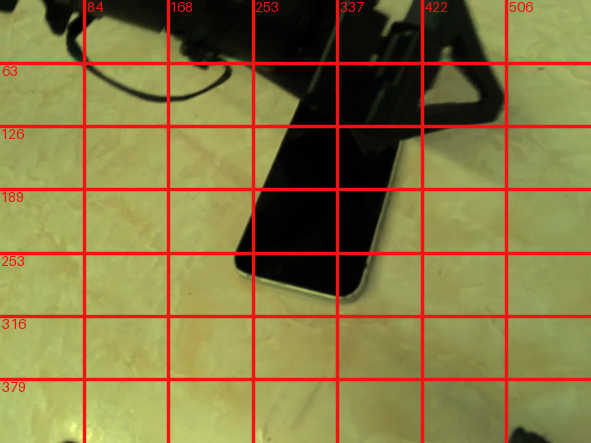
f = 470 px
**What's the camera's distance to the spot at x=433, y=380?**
The spot at x=433, y=380 sits about 0.209 m away.

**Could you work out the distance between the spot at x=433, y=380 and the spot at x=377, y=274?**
I'd say 0.061 m.

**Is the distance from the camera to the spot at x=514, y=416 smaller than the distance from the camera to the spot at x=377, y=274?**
yes

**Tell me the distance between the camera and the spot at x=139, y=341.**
Depth: 0.249 m.

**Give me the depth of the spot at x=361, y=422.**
It's about 0.207 m away.

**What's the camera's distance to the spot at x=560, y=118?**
It's about 0.263 m away.

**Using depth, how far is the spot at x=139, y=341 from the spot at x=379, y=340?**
Roughly 0.129 m.

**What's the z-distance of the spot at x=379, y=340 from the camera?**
I'd estimate 0.224 m.

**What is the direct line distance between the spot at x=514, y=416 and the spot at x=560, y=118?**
Best guess: 0.179 m.

